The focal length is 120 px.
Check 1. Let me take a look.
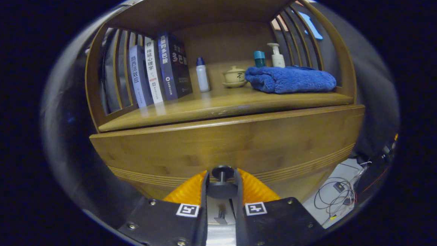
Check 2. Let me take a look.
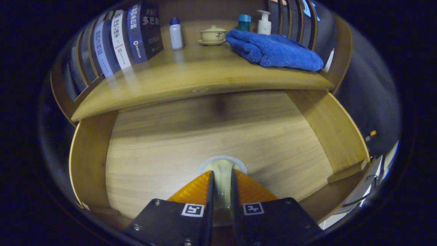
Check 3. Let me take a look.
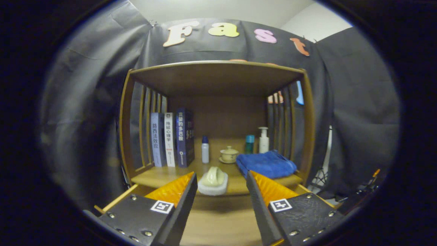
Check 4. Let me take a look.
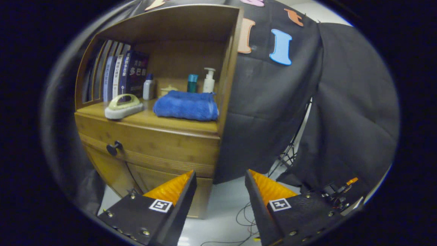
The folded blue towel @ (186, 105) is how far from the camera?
297 millimetres
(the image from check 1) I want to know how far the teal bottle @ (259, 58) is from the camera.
343 millimetres
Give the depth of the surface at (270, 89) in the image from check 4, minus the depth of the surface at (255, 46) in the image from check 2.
475 millimetres
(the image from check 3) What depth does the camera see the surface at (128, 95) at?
302 millimetres
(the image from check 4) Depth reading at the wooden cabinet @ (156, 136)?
248 millimetres
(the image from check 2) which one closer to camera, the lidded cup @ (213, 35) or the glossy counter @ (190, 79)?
The glossy counter
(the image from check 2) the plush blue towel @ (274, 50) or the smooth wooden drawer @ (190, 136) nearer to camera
The plush blue towel
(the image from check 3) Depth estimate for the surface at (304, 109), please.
307 millimetres
